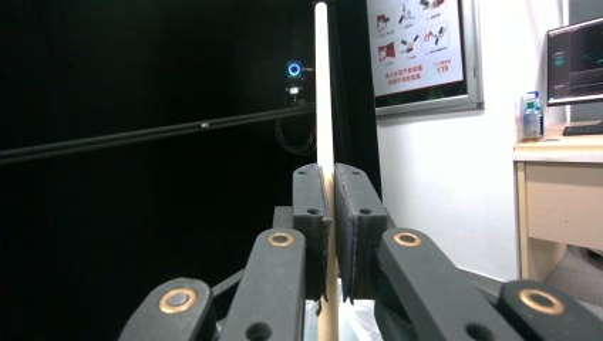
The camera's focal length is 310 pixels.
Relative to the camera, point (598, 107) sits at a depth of 1.57 meters.
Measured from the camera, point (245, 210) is 1.49 meters away.
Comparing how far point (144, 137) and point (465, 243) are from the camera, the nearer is point (144, 137).
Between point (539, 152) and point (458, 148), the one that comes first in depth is point (539, 152).
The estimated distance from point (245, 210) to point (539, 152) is 1.29 meters.
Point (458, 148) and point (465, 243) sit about 0.51 meters from each other.
